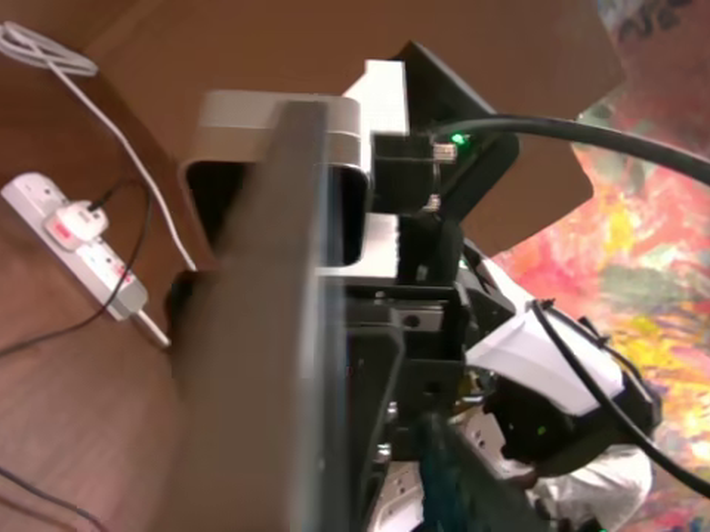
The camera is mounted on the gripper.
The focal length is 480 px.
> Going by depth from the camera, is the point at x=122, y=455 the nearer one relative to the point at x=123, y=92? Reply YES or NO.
YES
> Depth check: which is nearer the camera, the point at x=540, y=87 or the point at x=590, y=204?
That's the point at x=540, y=87.
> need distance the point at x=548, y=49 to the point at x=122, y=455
~87.9 cm
